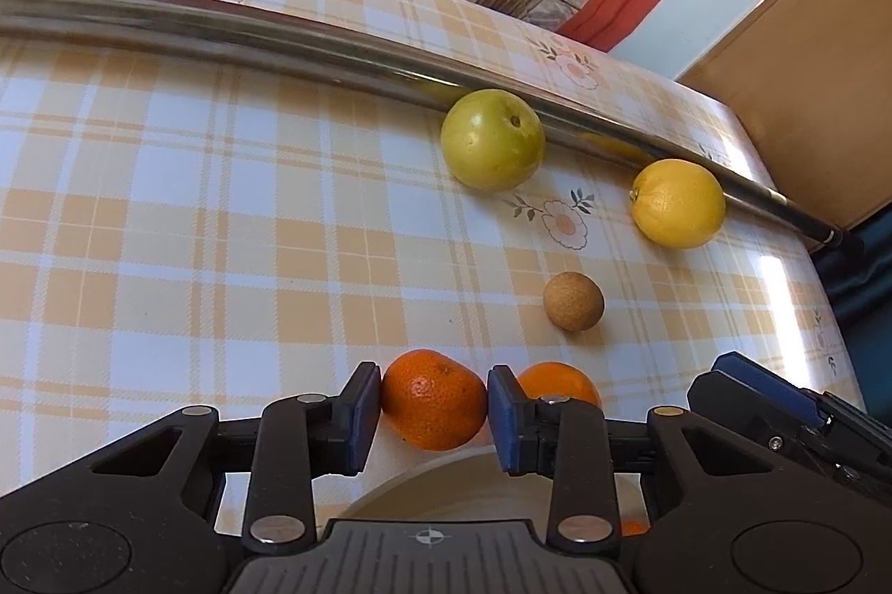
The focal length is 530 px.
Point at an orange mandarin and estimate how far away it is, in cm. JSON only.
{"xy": [434, 419], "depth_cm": 13.4}
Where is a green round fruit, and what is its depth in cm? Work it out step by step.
Pixel: (491, 140)
Edge pixels: (439, 136), (545, 145)
Size in the image = sqrt((545 - 439)^2 + (145 - 136)^2) = 106 px
True size: about 4.8 cm
Distance from the camera = focal length * true size / size in the image = 530 * 4.8 / 106 = 24.0 cm
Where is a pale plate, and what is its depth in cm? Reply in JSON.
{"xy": [441, 478], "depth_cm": 14.1}
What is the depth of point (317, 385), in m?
0.17
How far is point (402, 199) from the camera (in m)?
0.23
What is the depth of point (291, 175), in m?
0.20
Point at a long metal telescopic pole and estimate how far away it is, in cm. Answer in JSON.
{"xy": [232, 25], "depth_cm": 19.7}
